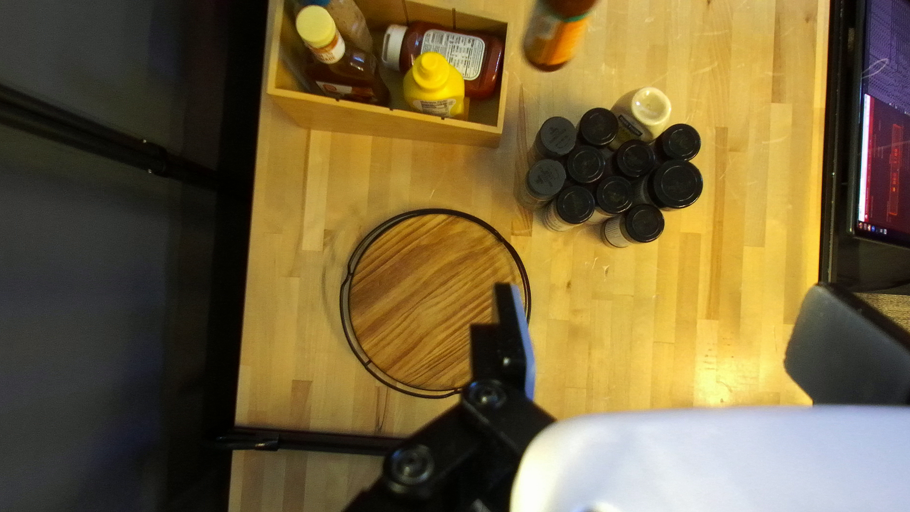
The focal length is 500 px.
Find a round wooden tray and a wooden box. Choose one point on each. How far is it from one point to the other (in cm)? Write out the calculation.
Round wooden tray: pixel (428, 263), depth ≈ 64.8 cm
Wooden box: pixel (320, 113), depth ≈ 60.6 cm
Offset in the image plane ≈ 22.4 cm
Depth offset = 64.8 - 60.6 = 4.2 cm
Straight-line distance = sqrt(offset in the image plane^2 + depth offset^2) = sqrt(22.4^2 + 4.2^2) = 22.8 cm
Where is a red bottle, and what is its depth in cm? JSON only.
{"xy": [472, 50], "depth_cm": 61.7}
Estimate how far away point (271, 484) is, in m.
0.67
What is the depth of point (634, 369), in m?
0.67
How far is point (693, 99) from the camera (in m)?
0.67
